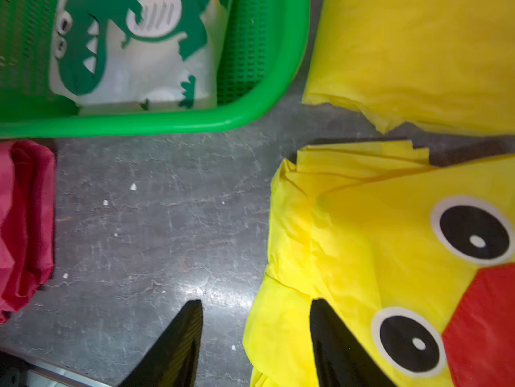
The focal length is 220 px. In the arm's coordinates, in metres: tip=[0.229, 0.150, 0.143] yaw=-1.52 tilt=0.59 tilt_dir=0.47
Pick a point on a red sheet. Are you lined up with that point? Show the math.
Red sheet: pixel (0, 178)
Spot straight below the gripper: (287, 255)
Error right in the picture: about -0.368 m
Error up in the picture: about 0.076 m
Picture right, in the arm's axes = (cos(yaw), sin(yaw)) = (cos(-1.52), sin(-1.52)) = (0.051, -0.999)
Picture up, in the arm's axes = (-sin(yaw), cos(yaw)) = (0.999, 0.051)
Move = error right * picture right + error up * picture up = -0.368 * (0.051, -0.999) + 0.076 * (0.999, 0.051) = (0.057, 0.372) m
Goal = tip + move = (0.229, 0.150) + (0.057, 0.372) = (0.286, 0.522) m
Distance to move = sqrt(0.057^2 + 0.372^2) = 0.376 m
Lined up (within 0.02 m)? 0.376 >= 0.02, so no
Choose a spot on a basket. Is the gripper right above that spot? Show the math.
Basket: pixel (5, 102)
Spot straight below the gripper: (287, 255)
Error right in the picture: about -0.329 m
Error up in the picture: about 0.158 m
Picture right, in the arm's axes = (cos(yaw), sin(yaw)) = (cos(-1.52), sin(-1.52)) = (0.051, -0.999)
Picture up, in the arm's axes = (-sin(yaw), cos(yaw)) = (0.999, 0.051)
Move = error right * picture right + error up * picture up = -0.329 * (0.051, -0.999) + 0.158 * (0.999, 0.051) = (0.141, 0.337) m
Goal = tip + move = (0.229, 0.150) + (0.141, 0.337) = (0.370, 0.487) m
Distance to move = sqrt(0.141^2 + 0.337^2) = 0.365 m
Lined up (within 0.02 m)? 0.365 >= 0.02, so no
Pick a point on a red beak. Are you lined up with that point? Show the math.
Red beak: pixel (504, 328)
Spot straight below the gripper: (287, 255)
Error right in the picture: about 0.170 m
Error up in the picture: about -0.044 m
Picture right, in the arm's axes = (cos(yaw), sin(yaw)) = (cos(-1.52), sin(-1.52)) = (0.051, -0.999)
Picture up, in the arm's axes = (-sin(yaw), cos(yaw)) = (0.999, 0.051)
Move = error right * picture right + error up * picture up = 0.170 * (0.051, -0.999) + (-0.044) * (0.999, 0.051) = (-0.035, -0.172) m
Goal = tip + move = (0.229, 0.150) + (-0.035, -0.172) = (0.194, -0.022) m
Distance to move = sqrt((-0.035)^2 + (-0.172)^2) = 0.176 m
Lined up (within 0.02 m)? 0.176 >= 0.02, so no
